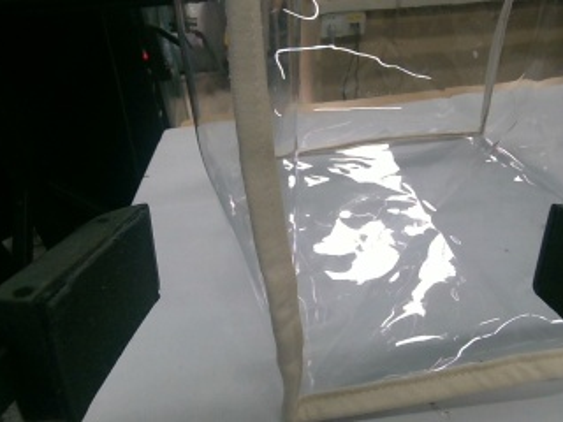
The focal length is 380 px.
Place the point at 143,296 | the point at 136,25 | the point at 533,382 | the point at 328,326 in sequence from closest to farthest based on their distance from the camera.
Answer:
the point at 143,296, the point at 533,382, the point at 328,326, the point at 136,25

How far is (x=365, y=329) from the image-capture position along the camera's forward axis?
0.610ft

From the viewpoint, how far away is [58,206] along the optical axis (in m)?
1.295

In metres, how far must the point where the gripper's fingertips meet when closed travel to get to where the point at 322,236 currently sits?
0.143

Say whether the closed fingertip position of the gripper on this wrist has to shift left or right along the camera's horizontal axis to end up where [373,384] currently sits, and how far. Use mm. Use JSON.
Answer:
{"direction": "right", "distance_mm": 21}

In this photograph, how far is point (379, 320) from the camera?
19.0 cm

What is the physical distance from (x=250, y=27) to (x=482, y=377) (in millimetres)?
159

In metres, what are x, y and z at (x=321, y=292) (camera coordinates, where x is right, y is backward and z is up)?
(0.022, -0.210, -0.045)

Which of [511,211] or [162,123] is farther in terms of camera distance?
[162,123]

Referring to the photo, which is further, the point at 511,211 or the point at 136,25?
the point at 136,25

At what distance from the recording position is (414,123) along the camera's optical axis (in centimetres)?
41.7

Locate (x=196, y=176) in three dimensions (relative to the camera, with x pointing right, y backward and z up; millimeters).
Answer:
(-75, -345, 31)

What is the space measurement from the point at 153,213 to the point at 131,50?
3.776ft

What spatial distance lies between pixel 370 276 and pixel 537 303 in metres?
0.086

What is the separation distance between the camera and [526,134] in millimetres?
370

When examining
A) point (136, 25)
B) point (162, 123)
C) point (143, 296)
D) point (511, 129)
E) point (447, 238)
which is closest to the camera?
point (143, 296)

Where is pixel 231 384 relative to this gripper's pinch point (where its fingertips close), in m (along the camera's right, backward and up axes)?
(-0.039, -0.059, -0.075)

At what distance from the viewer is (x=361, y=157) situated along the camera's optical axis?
1.150ft

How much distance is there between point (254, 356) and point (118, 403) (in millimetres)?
60

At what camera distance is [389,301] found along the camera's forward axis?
0.199 meters

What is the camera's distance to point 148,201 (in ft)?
1.031

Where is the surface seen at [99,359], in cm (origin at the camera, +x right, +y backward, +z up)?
(-3.2, -6.9, -2.6)

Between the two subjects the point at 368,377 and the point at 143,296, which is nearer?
the point at 143,296

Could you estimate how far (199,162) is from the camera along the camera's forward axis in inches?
14.66

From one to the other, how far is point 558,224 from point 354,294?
0.131m

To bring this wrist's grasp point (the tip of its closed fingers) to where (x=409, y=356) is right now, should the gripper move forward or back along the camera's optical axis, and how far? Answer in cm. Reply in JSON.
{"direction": "forward", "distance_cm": 6.1}

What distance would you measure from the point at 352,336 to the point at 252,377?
0.167 feet
